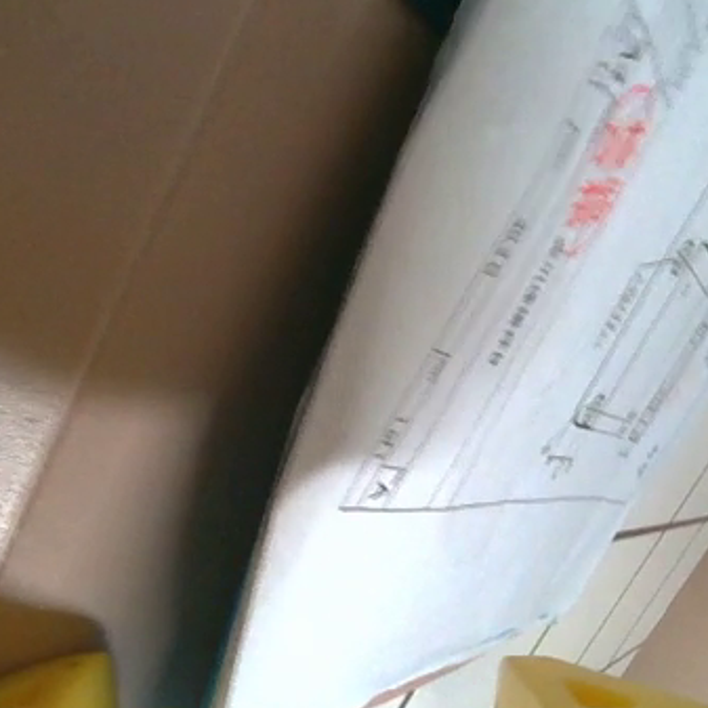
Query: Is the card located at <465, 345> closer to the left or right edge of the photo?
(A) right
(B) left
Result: A
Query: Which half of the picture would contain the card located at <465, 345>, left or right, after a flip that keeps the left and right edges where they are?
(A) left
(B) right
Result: B
